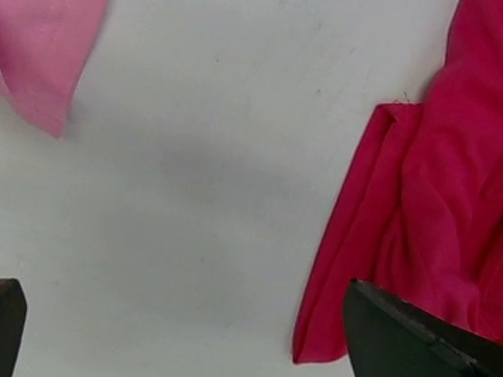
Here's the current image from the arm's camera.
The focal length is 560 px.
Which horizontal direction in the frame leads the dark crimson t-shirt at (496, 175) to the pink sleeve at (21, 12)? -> left
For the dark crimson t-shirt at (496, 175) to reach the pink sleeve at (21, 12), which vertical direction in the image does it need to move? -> up
